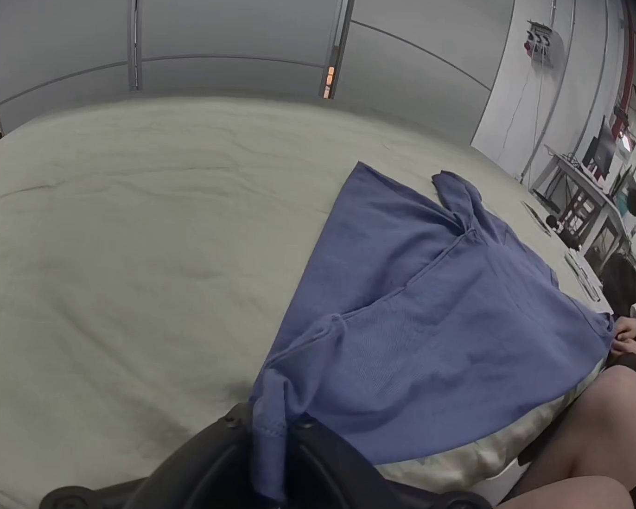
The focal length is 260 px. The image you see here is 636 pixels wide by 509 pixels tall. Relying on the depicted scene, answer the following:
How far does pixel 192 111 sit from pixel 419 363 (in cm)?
61.0

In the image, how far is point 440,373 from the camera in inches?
6.56

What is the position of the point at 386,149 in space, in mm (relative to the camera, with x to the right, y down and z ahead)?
(153, -227, 541)

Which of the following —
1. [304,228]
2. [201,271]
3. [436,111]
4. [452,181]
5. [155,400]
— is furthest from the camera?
[436,111]

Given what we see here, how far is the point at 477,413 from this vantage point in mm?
156

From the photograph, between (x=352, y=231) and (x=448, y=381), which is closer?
(x=448, y=381)

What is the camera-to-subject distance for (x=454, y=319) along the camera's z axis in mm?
210

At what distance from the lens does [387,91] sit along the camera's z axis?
1389 millimetres

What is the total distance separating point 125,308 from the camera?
145 millimetres

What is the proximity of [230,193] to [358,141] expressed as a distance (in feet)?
1.163

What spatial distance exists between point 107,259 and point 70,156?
0.290 m

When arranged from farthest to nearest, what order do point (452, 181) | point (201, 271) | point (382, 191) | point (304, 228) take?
point (452, 181), point (382, 191), point (304, 228), point (201, 271)

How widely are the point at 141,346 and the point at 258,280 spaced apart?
9.8 cm

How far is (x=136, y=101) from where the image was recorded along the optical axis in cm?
54.6

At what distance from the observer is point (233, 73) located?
1122 mm

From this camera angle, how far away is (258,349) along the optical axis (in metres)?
0.156

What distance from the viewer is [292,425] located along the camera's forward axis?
85 millimetres

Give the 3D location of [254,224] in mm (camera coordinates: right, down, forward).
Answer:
(-59, -29, 242)

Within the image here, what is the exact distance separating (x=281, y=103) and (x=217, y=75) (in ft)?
2.528

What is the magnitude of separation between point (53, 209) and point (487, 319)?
468 mm

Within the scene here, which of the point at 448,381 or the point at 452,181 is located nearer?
the point at 448,381

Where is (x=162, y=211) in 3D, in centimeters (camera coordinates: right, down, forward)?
(-14.7, -4.6, 22.3)

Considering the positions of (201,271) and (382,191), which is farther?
(382,191)
